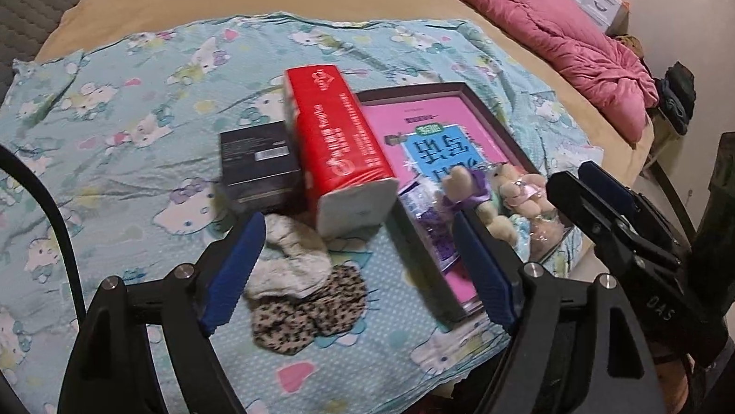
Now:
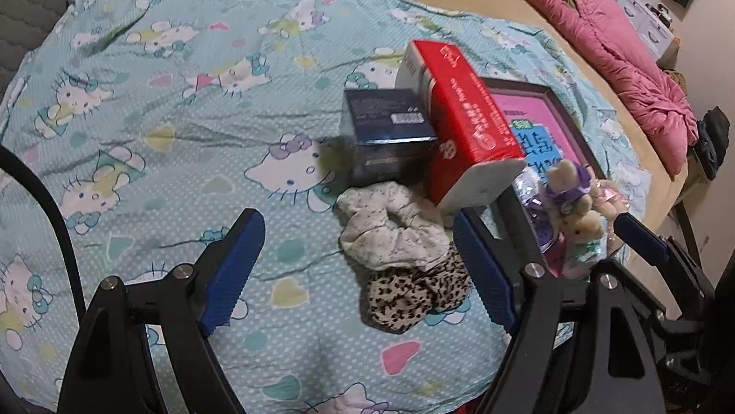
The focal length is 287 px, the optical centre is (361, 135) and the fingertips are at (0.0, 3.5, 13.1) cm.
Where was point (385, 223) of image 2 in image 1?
[262, 255]
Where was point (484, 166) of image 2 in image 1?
[339, 194]
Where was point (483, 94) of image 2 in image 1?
[351, 114]
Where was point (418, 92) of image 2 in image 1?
[289, 123]
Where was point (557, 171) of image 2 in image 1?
[451, 180]
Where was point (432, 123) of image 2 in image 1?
[296, 154]
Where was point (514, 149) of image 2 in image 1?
[377, 170]
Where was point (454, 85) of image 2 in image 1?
[318, 111]
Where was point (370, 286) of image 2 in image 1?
[254, 313]
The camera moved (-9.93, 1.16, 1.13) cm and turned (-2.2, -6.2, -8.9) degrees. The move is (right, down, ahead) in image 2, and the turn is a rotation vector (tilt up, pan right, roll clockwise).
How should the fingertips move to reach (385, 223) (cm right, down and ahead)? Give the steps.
Same point in image 1: (262, 255)
Lens distortion: too large to triangulate
Depth by eye ≈ 23.1 cm
Right of the camera ≈ 2.1 cm
Down from the camera ≈ 7.4 cm
From the fingertips = (right, down, depth) - fingertips = (2.1, 7.4, 23.1) - (0.0, 3.5, 13.1) = (2.1, 3.9, 10.0) cm
Between the fingers? no
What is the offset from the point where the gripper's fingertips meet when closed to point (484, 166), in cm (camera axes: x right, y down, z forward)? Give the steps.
Same point in image 1: (339, 194)
Lens distortion: too large to triangulate
Depth by eye ≈ 21.4 cm
Right of the camera ≈ 9.9 cm
Down from the camera ≈ 2.5 cm
From the fingertips = (right, down, depth) - fingertips = (9.9, 2.5, 21.4) - (0.0, 3.5, 13.1) = (9.9, -1.0, 8.3) cm
Between the fingers? no
